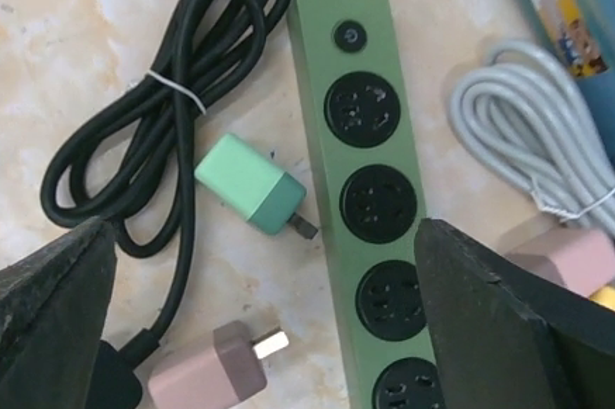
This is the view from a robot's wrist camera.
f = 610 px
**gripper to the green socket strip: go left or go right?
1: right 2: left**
1

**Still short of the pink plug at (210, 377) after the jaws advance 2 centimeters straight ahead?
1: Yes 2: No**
2

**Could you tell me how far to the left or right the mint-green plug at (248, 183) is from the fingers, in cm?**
Left 1.2 centimeters.

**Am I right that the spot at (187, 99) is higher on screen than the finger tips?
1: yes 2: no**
1

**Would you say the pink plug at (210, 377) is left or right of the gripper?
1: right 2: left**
2

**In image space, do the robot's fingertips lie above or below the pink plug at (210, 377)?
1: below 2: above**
2

